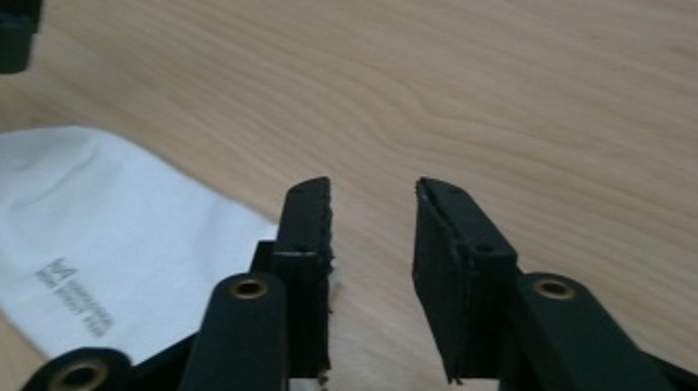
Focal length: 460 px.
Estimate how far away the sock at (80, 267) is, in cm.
18.2
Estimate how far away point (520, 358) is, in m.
0.068
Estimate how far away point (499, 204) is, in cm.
17.7
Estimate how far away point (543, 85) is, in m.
0.217
